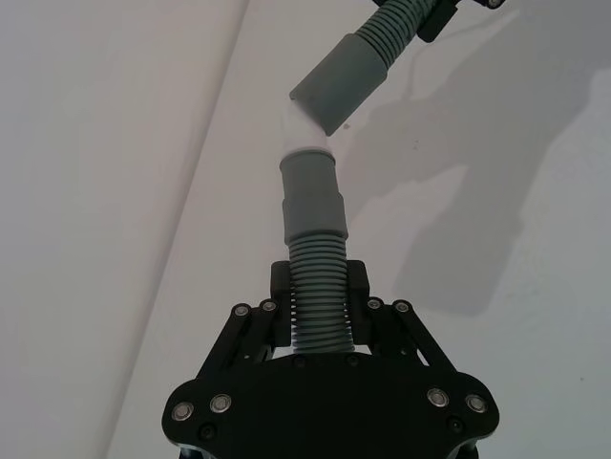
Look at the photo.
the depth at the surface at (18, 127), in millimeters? 289 mm.
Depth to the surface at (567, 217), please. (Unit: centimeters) 21.5 cm.
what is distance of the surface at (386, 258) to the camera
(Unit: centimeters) 24.7 cm.
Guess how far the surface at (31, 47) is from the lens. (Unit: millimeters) 295 mm.
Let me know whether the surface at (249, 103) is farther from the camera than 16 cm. Yes.
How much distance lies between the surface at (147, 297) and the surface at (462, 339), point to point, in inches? 11.3 in.
